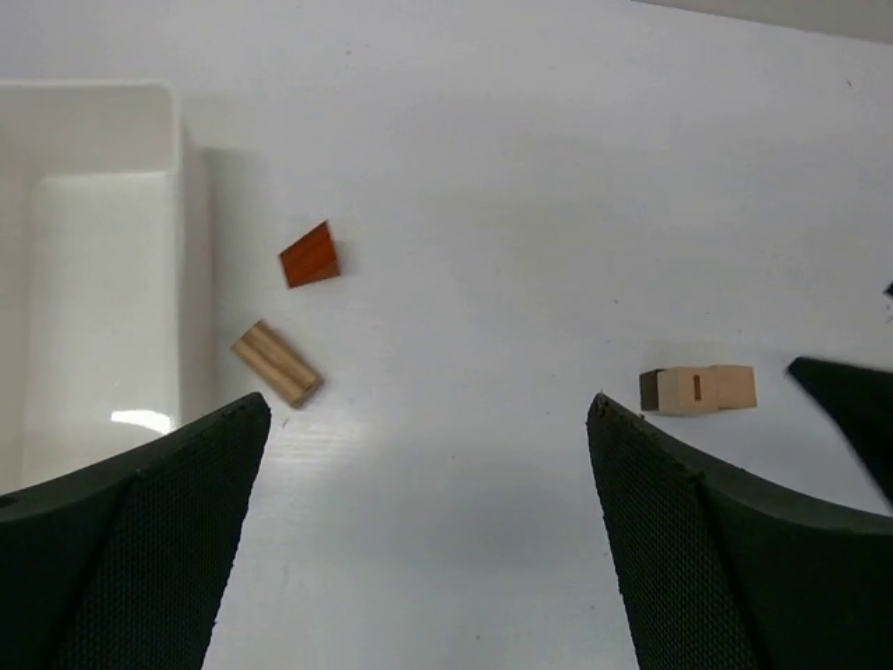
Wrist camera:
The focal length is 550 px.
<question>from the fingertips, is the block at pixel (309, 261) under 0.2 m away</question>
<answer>No.</answer>
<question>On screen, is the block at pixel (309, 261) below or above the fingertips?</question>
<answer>Above.</answer>
